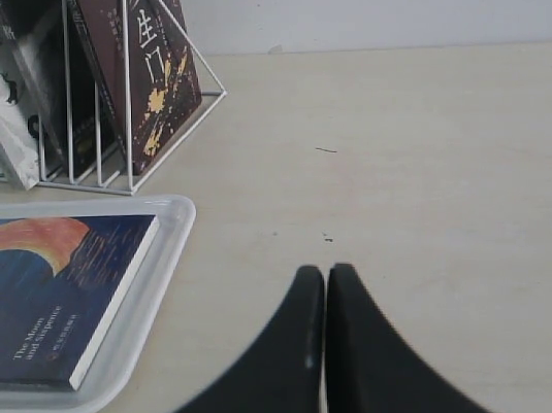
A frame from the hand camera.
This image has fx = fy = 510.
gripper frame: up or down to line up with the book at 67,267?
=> down
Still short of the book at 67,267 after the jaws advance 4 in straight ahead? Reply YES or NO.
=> YES
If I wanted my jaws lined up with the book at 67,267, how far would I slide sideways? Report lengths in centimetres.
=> left by 18
